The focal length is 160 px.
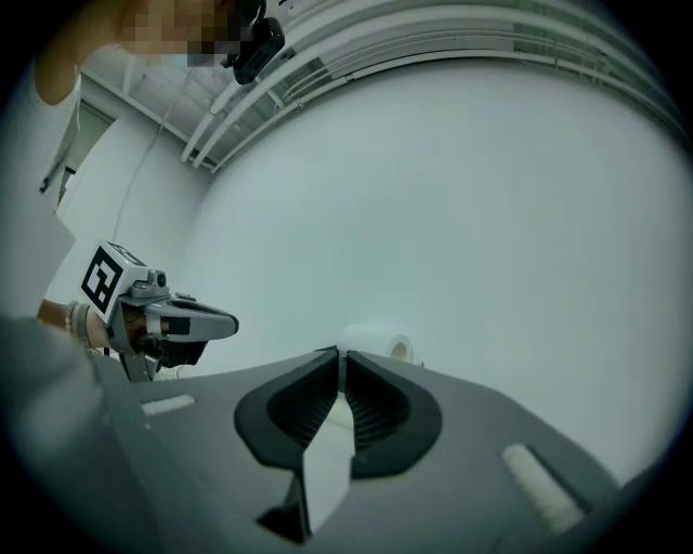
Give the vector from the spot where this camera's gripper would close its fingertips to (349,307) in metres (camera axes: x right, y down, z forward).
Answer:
(0.015, 0.019, 0.214)

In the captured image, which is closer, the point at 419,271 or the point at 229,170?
the point at 419,271

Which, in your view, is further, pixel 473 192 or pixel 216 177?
pixel 216 177

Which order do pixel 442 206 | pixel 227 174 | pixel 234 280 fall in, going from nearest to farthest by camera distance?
pixel 442 206 → pixel 234 280 → pixel 227 174

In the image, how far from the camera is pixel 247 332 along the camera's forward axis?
0.444 m

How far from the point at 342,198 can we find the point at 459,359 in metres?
0.443

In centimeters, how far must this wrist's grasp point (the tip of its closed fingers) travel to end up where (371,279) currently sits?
22.1

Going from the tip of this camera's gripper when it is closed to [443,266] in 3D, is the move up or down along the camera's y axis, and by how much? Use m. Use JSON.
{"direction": "up", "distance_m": 0.062}

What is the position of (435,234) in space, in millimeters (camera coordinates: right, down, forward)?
(171, -71, 281)

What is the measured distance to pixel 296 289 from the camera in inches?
15.84

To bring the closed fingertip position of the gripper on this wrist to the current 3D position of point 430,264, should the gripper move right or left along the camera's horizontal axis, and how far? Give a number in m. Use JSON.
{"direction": "right", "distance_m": 0.159}

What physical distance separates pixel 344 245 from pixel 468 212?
0.877ft

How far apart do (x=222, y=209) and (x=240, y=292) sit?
0.799 metres

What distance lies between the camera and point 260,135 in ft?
3.702

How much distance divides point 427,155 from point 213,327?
52.9cm

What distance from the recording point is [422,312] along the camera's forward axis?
0.254 m

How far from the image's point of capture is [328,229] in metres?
0.412

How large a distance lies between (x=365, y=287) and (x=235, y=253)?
0.605 m

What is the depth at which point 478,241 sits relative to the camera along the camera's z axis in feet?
0.784

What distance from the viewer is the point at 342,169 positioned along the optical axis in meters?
0.466

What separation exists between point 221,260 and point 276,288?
1.590 feet

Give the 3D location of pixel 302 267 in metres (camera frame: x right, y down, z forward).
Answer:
(-0.110, -0.010, 0.414)

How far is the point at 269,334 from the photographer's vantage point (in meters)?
0.400

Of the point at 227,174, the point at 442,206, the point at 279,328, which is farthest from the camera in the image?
the point at 227,174

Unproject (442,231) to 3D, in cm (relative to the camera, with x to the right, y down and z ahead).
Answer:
(18.3, -7.7, 27.6)

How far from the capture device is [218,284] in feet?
2.079
